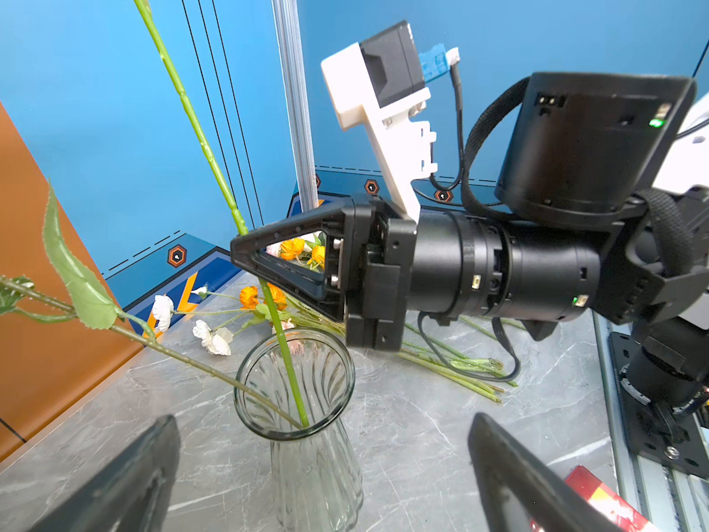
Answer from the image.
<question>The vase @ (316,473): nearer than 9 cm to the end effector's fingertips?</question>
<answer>no</answer>
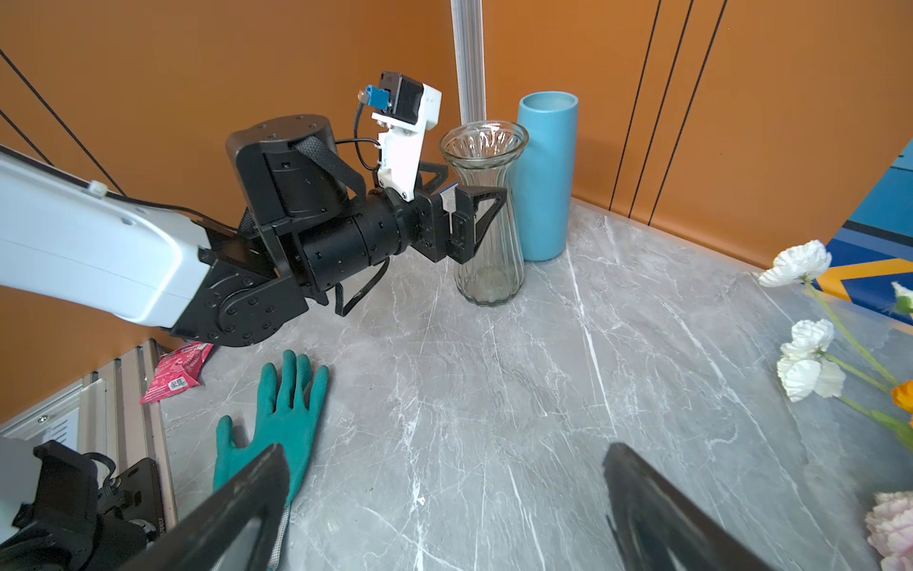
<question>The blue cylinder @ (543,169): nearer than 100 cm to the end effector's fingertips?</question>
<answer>yes</answer>
